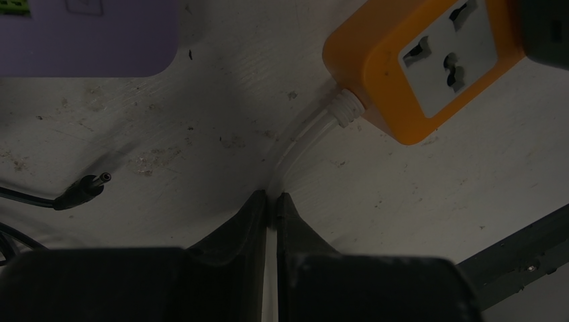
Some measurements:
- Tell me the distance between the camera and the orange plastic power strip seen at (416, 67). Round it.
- 10 cm
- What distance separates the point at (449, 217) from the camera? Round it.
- 22 cm
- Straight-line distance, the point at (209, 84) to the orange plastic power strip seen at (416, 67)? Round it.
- 8 cm
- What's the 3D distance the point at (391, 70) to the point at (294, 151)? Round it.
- 6 cm
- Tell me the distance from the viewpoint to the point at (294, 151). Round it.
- 14 cm
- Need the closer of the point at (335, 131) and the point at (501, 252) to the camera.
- The point at (335, 131)
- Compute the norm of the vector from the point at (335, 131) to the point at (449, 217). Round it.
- 13 cm
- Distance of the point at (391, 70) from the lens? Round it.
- 10 cm
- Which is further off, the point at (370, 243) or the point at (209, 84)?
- The point at (370, 243)
